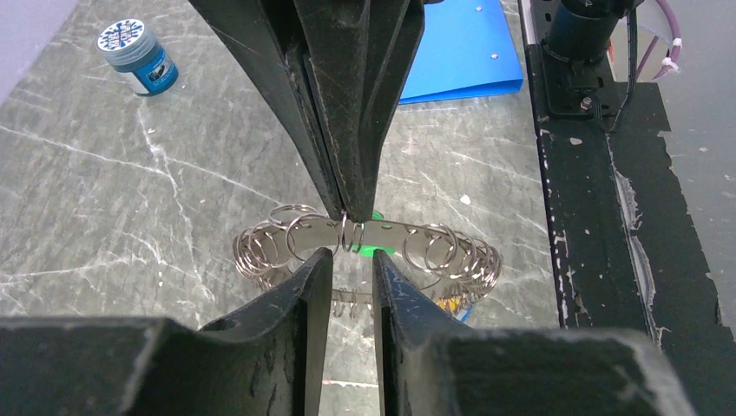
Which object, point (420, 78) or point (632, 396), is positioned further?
point (420, 78)

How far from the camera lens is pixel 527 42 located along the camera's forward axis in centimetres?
45.2

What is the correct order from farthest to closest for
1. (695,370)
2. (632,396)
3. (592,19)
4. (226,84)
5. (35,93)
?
(35,93), (226,84), (592,19), (695,370), (632,396)

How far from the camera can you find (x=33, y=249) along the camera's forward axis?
39.9cm

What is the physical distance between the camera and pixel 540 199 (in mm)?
353

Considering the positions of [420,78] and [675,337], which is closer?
[675,337]

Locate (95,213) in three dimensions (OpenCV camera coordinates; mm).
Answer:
(-302, 4, 411)

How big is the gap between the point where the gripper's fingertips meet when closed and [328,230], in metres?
0.01

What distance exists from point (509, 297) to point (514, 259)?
3.5 cm

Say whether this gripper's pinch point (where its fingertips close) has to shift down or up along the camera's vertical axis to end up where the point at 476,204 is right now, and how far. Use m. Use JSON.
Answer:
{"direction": "up", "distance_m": 0.023}

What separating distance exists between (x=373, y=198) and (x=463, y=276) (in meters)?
0.06

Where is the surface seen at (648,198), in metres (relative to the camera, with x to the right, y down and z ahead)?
(0.255, -0.011, 0.335)

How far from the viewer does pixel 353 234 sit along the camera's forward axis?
149mm

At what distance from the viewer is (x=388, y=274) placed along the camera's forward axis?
0.368ft

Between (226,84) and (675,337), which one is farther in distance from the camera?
(226,84)

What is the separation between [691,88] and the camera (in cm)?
38.7

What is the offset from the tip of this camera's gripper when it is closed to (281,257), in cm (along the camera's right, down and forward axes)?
(-3.2, 0.4, 1.8)

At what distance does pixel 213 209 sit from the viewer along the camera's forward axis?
39.4 cm

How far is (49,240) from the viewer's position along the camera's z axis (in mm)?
402

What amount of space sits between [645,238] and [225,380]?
37.3cm

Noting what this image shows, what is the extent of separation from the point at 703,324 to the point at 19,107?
0.81m

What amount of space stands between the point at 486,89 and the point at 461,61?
46 millimetres

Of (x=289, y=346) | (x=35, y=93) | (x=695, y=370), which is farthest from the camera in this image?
(x=35, y=93)

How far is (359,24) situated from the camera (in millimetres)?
84

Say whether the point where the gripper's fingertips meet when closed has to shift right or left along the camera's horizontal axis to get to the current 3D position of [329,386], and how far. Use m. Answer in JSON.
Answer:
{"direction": "left", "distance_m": 0.024}

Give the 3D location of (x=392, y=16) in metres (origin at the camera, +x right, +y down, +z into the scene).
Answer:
(0.008, -0.058, 0.111)

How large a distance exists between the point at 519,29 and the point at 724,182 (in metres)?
0.27
